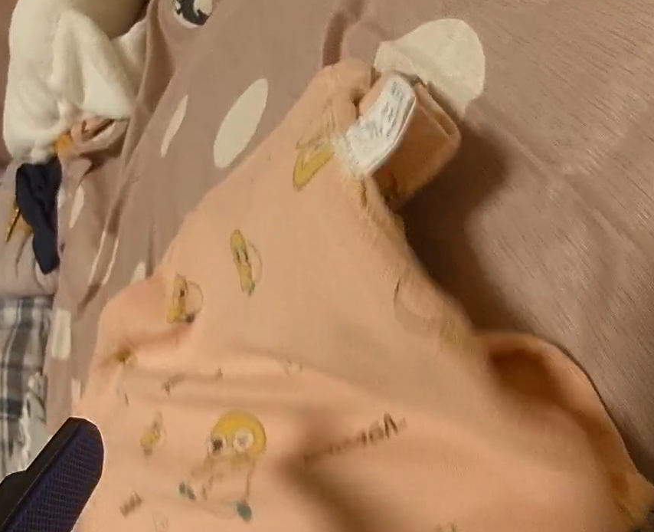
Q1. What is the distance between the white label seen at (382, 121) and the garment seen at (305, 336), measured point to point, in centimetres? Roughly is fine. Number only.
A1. 7

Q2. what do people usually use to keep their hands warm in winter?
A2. gloves or mittens

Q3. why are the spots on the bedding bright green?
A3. they're not green, they're cream

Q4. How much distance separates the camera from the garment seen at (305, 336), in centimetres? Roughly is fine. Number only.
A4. 14

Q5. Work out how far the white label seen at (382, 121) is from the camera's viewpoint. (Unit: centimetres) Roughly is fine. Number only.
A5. 13

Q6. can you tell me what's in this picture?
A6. a peach piece of clothing with little cartoon prints is lying on spotted fabric, with some other fabrics off to the left.

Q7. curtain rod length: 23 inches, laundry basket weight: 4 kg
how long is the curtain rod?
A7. 23 inches

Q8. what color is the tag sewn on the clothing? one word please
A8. white

